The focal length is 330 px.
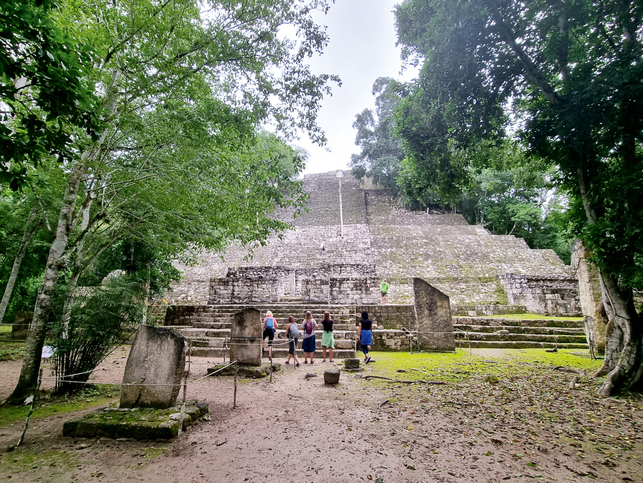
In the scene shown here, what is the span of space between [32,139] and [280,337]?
910 cm

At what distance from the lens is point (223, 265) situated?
21281 millimetres

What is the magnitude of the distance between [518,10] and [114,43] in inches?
271

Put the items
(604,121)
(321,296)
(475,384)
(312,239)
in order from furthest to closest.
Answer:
(312,239)
(321,296)
(475,384)
(604,121)

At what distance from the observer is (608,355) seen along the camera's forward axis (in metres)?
5.68

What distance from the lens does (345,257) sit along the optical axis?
2052 centimetres

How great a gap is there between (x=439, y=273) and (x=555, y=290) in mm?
5382

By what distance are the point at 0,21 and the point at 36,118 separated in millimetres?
769

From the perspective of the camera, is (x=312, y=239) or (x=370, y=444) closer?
(x=370, y=444)

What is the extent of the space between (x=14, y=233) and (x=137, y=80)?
35.6 feet

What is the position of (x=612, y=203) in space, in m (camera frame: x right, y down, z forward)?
(4.84, -0.64, 5.43)

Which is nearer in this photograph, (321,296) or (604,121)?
(604,121)

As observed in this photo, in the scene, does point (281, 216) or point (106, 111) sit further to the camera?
point (281, 216)

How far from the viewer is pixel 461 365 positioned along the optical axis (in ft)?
25.4

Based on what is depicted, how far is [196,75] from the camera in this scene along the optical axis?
6.48m

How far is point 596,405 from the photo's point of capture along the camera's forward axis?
470cm

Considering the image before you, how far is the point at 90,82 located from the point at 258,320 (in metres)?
5.44

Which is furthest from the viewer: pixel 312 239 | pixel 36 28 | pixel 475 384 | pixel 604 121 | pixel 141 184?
pixel 312 239

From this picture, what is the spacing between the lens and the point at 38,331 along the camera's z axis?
5.20 metres

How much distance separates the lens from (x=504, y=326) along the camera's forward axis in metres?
11.6

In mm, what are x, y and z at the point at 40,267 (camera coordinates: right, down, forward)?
(-11828, 1074, 13742)

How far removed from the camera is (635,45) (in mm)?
5191

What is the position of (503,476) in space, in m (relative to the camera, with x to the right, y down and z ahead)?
(1.62, 2.09, 2.90)
